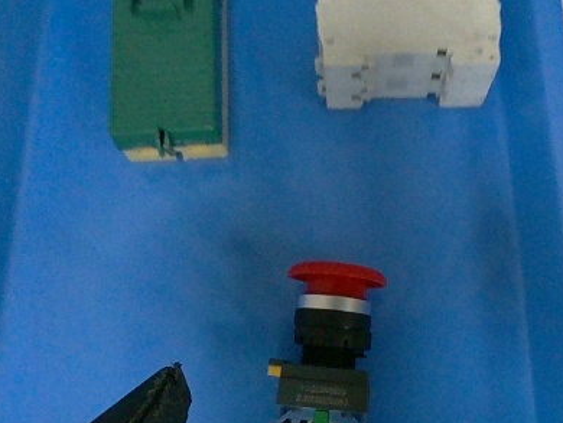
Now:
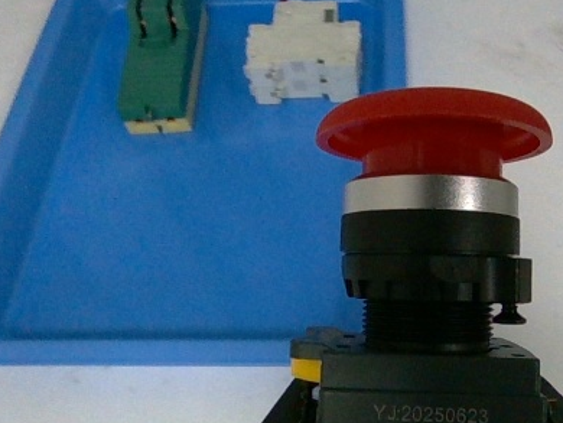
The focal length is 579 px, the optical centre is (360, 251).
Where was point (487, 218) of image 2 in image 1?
moved
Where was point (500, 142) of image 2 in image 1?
on the gripper
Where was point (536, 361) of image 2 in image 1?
on the gripper
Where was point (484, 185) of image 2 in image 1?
moved
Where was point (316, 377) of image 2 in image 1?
on the gripper
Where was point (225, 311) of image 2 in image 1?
out of view
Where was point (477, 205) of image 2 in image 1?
moved
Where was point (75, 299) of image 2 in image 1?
out of view
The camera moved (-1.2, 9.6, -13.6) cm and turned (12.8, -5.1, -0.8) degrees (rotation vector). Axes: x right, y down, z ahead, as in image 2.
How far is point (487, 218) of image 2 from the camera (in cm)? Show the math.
Match in image 1: it moved, so can't triangulate
Estimated depth ≈ 7.9 cm
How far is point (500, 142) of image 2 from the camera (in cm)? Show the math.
Match in image 1: it moves with the camera, so can't triangulate
Estimated depth ≈ 8.2 cm
